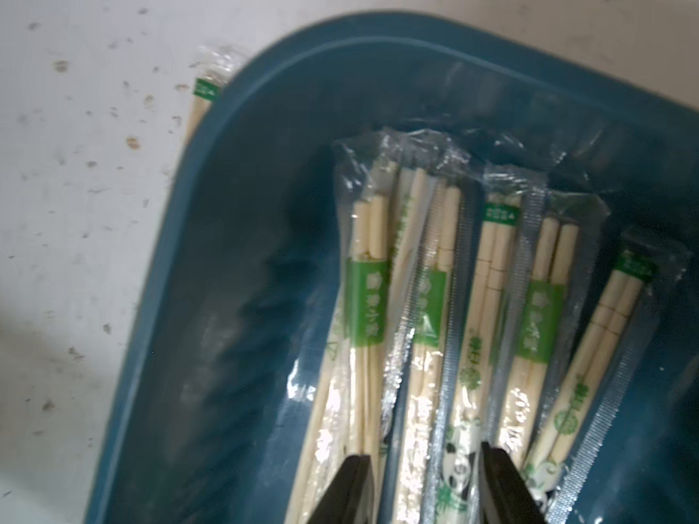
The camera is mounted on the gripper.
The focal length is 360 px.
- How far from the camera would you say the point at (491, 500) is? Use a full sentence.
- Looking through the camera, the point at (491, 500) is about 7.5 centimetres away.
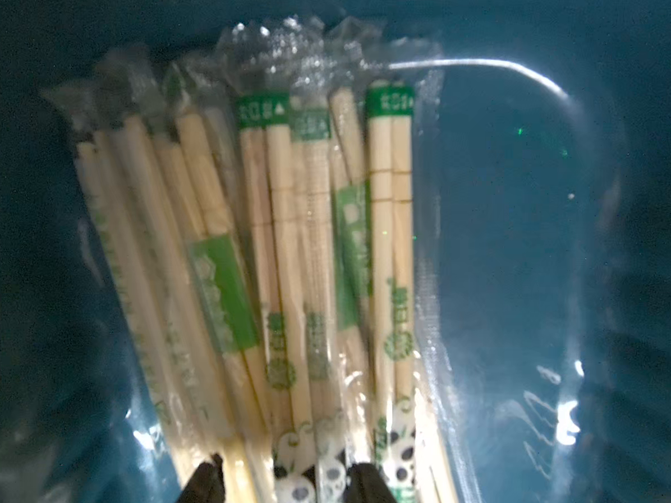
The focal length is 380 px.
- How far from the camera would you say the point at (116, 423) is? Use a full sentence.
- Looking through the camera, the point at (116, 423) is about 9.6 centimetres away.
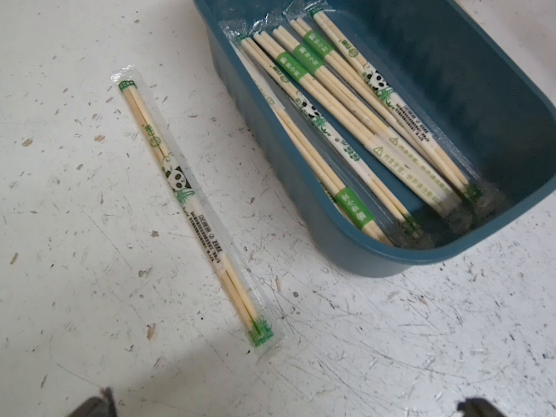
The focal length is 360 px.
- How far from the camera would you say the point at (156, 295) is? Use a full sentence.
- Looking through the camera, the point at (156, 295) is about 20.8 centimetres away.
